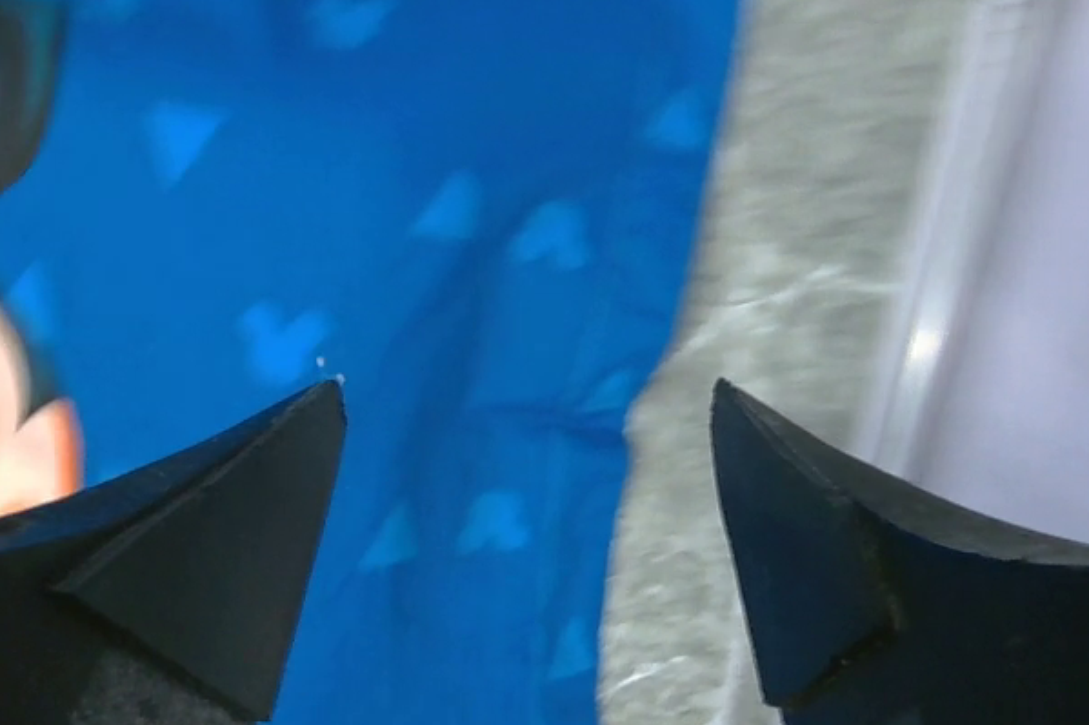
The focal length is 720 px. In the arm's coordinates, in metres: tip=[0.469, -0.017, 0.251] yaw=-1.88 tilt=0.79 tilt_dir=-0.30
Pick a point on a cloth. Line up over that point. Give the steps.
Cloth: pixel (379, 133)
Spot straight below the gripper: (546, 313)
Gap right in the image: about -0.074 m
Gap up in the image: about 0.083 m
Image right, in the arm's axes = (cos(yaw), sin(yaw)) = (cos(-1.88), sin(-1.88)) = (-0.304, -0.953)
Image up, in the arm's axes = (-sin(yaw), cos(yaw)) = (0.953, -0.304)
Move = gap right * image right + gap up * image up = -0.074 * (-0.304, -0.953) + 0.083 * (0.953, -0.304) = (0.102, 0.045) m
Goal = tip + move = (0.469, -0.017) + (0.102, 0.045) = (0.571, 0.028) m
Distance to move = sqrt(0.102^2 + 0.045^2) = 0.111 m
Lined up before the move (within 0.02 m)? 0.111 >= 0.02, so no
